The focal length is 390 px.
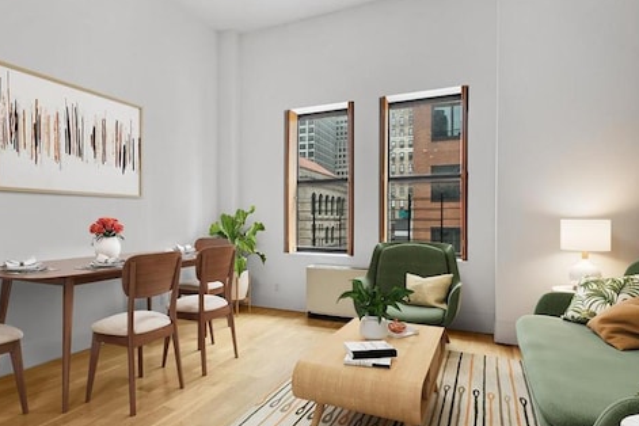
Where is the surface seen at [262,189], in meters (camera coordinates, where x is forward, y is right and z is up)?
(5.06, -0.74, 0.30)

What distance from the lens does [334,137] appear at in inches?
195

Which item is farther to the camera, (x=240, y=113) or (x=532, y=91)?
(x=240, y=113)

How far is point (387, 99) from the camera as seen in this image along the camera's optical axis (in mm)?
4544

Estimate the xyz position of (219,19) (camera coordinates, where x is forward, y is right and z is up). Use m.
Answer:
(4.83, -1.24, 2.35)

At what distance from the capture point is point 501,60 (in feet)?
12.3

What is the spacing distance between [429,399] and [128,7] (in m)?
4.25

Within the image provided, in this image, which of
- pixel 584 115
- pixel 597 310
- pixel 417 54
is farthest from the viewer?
pixel 417 54

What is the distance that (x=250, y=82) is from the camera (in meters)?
5.16

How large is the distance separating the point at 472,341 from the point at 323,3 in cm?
391

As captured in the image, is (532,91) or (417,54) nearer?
(532,91)

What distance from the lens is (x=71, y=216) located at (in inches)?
127

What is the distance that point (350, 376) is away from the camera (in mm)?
1896

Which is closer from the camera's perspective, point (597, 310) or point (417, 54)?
point (597, 310)

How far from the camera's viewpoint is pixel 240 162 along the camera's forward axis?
17.0 ft

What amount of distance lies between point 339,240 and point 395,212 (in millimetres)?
785

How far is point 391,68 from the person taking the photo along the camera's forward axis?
445 cm

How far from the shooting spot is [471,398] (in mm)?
2505

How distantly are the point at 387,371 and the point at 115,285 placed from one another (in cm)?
284

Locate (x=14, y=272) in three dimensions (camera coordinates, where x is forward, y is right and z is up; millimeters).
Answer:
(2348, -1904, -368)

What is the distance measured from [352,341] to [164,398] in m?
1.26

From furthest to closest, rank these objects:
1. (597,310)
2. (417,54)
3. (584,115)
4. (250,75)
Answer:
(250,75) > (417,54) > (584,115) > (597,310)

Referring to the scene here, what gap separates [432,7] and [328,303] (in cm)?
335
